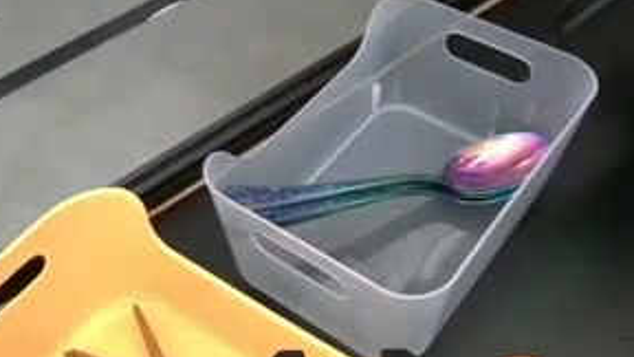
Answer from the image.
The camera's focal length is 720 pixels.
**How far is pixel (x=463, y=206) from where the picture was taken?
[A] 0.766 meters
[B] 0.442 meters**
[B] 0.442 meters

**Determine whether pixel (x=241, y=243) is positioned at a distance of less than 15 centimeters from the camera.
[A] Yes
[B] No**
[B] No

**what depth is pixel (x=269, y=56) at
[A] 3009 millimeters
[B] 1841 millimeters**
[B] 1841 millimeters

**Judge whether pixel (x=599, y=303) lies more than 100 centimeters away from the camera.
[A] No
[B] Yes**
[A] No

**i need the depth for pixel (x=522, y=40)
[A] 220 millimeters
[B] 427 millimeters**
[B] 427 millimeters

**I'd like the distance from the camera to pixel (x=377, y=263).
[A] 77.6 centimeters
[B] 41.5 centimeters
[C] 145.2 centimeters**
[B] 41.5 centimeters

